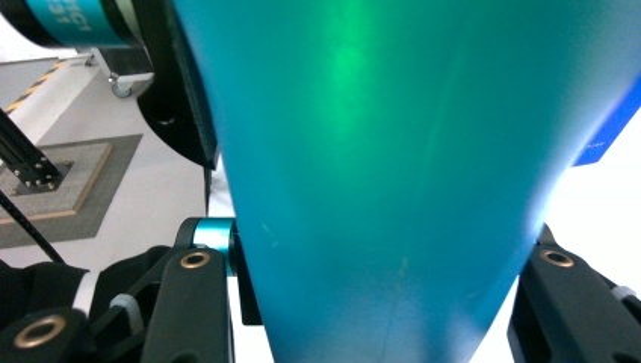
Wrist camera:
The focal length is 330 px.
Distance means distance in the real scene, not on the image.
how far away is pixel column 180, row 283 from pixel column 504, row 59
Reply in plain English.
Close to 6.6 cm.

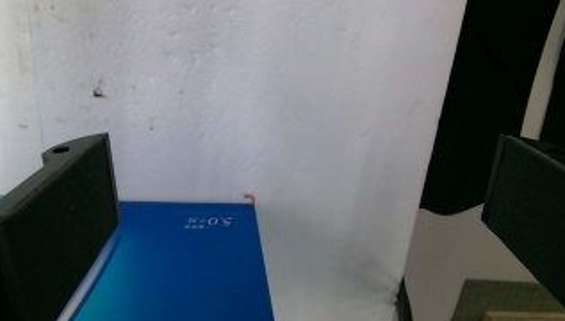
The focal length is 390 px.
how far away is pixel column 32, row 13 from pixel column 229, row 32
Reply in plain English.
Close to 12.6 cm.

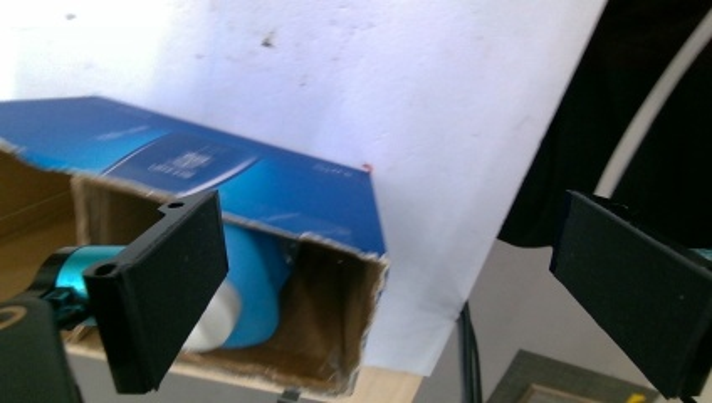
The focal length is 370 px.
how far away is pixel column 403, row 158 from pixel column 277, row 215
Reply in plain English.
Close to 17.6 cm.

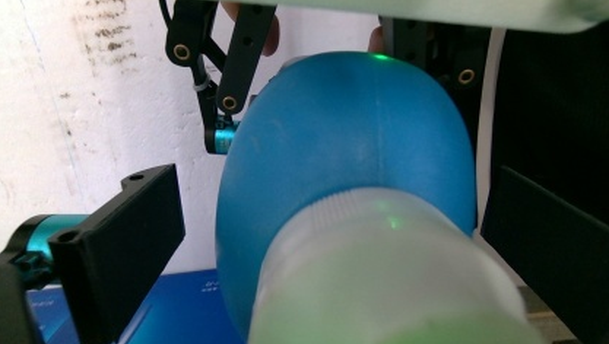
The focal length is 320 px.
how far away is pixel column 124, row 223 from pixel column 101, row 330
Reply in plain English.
Close to 2.2 cm.

